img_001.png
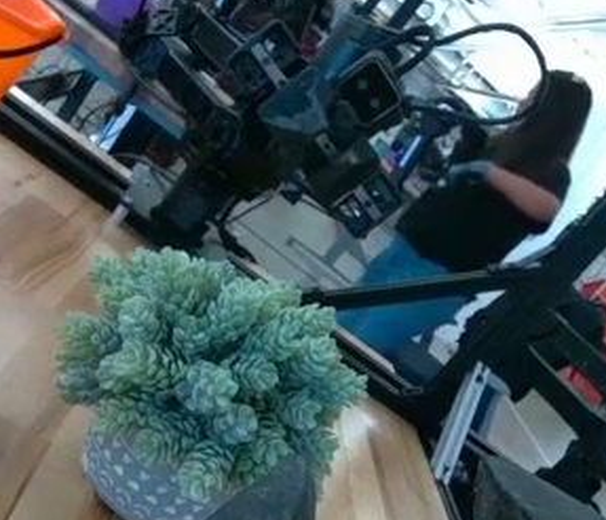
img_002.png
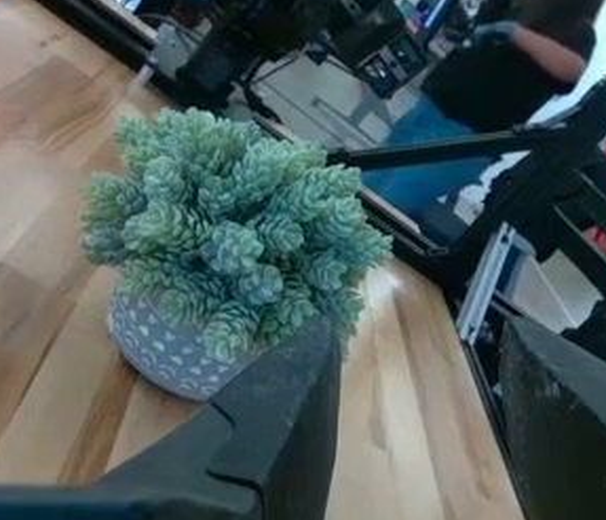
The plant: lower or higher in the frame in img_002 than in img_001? higher
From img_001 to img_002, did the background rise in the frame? yes
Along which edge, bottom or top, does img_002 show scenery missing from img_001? bottom
